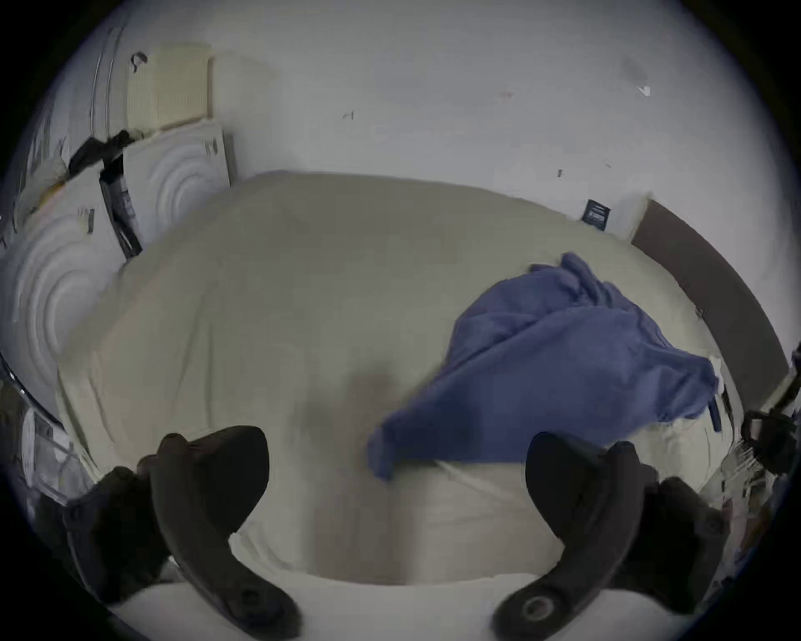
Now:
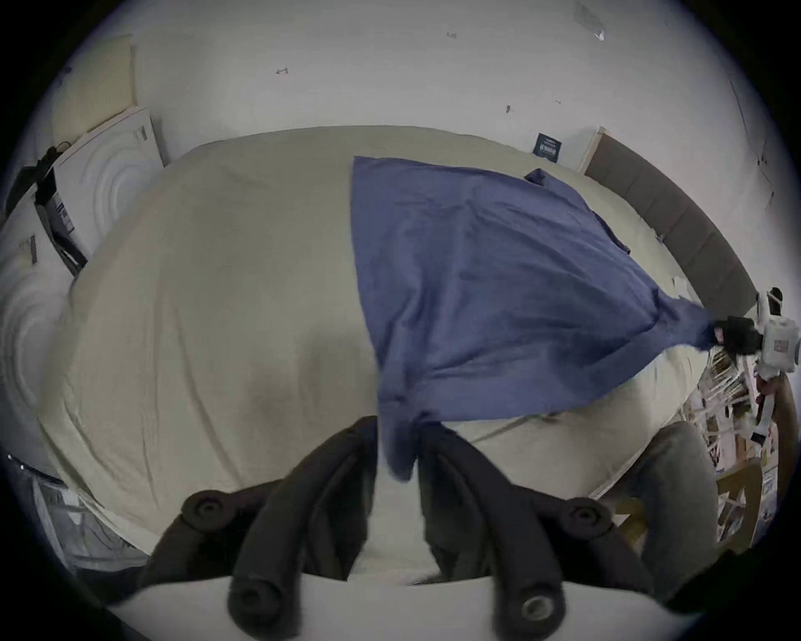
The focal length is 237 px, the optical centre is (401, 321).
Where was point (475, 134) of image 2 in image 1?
[527, 197]
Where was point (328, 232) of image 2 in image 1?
[363, 293]
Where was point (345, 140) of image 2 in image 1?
[399, 195]
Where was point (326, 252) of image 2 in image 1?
[357, 314]
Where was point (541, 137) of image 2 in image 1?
[590, 203]
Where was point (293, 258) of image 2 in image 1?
[326, 314]
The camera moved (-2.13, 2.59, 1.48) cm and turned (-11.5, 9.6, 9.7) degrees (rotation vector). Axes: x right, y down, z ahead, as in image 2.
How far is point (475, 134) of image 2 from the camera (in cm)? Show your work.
Match in image 1: (527, 197)
Lens distortion: too large to triangulate
Depth ≈ 84.0 cm
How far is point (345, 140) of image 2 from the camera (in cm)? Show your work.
Match in image 1: (399, 195)
Lens distortion: too large to triangulate
Depth ≈ 53.2 cm
